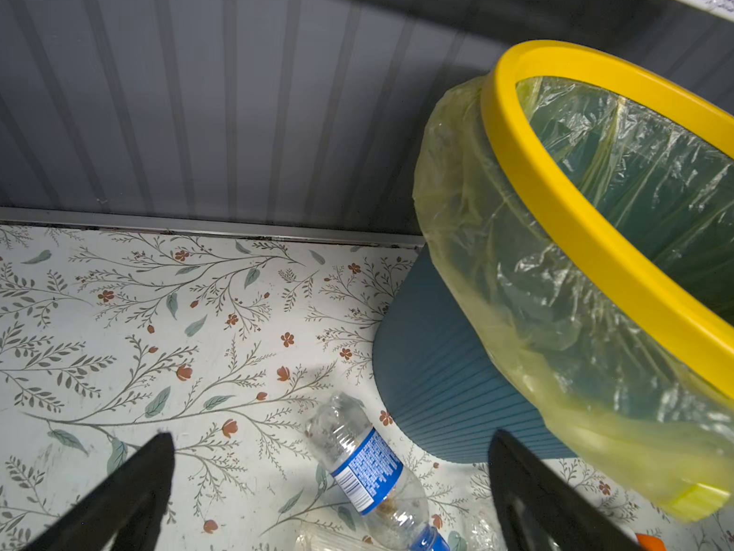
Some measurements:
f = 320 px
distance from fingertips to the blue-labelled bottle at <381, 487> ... 223 millimetres.
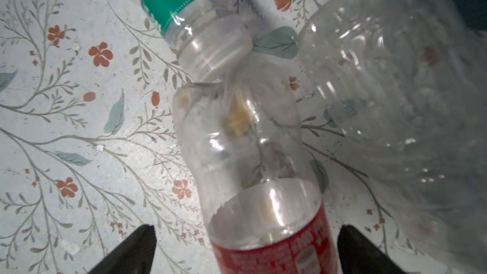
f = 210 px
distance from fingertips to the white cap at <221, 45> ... 85 millimetres.
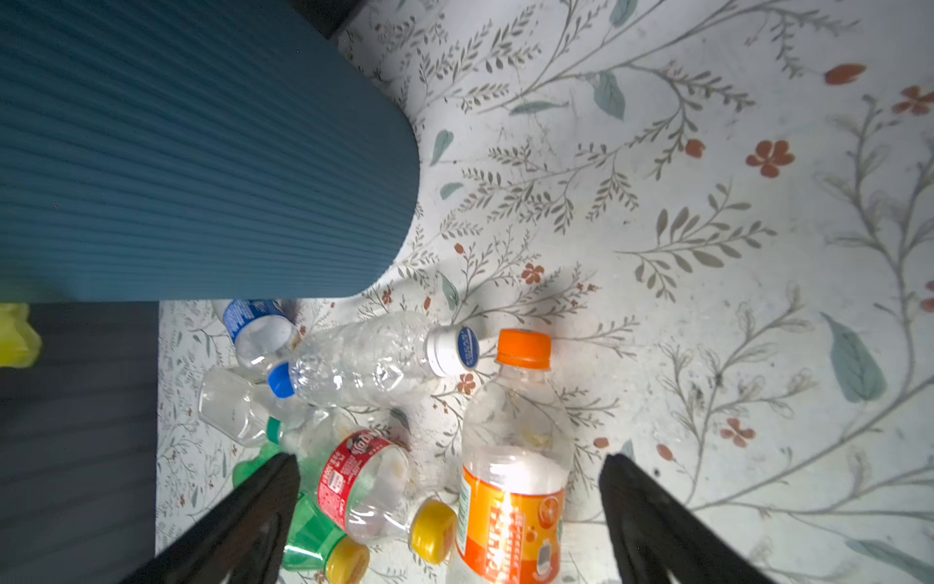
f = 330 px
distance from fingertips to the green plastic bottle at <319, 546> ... 241 millimetres.
